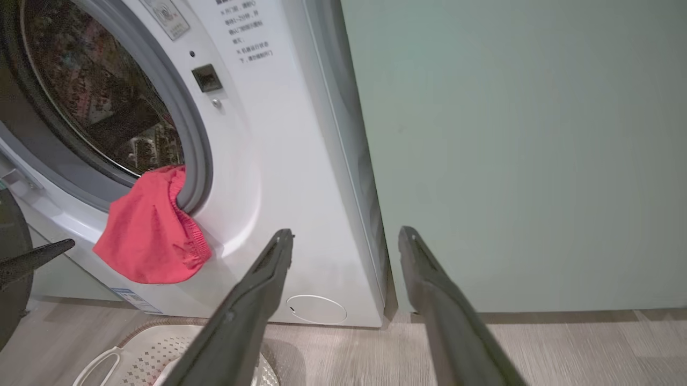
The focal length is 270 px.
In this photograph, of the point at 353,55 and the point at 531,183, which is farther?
the point at 531,183

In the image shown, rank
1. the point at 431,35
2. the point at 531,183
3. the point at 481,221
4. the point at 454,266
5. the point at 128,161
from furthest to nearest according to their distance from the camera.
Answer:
the point at 128,161 > the point at 454,266 > the point at 481,221 > the point at 531,183 > the point at 431,35

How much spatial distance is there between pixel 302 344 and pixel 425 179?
1.449 feet

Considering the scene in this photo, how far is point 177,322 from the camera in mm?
457

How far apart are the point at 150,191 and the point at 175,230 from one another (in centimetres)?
7.7

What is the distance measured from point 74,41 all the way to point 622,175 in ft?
2.76

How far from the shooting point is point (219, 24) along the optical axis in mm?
197

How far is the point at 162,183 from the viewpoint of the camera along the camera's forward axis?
36.9 cm

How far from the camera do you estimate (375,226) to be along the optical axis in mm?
360

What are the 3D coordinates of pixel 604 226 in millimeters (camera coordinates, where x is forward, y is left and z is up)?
(274, -285, -33)

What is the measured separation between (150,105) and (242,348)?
2.432 feet

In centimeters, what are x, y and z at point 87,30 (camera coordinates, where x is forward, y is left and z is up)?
(47.2, 49.3, 32.1)

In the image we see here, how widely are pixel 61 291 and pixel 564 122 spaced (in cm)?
109.4

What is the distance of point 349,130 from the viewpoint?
0.27 metres

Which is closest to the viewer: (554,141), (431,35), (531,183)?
(431,35)

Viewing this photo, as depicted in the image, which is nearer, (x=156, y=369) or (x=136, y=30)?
(x=136, y=30)

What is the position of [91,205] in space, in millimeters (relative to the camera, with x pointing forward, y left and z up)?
(406, 402, -15)

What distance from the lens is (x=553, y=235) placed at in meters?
0.29

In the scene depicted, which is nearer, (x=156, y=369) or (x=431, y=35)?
(x=431, y=35)

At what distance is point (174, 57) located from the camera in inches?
9.33

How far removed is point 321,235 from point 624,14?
329 mm

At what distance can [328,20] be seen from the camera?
19.7 centimetres

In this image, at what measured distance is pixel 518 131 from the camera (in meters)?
0.22
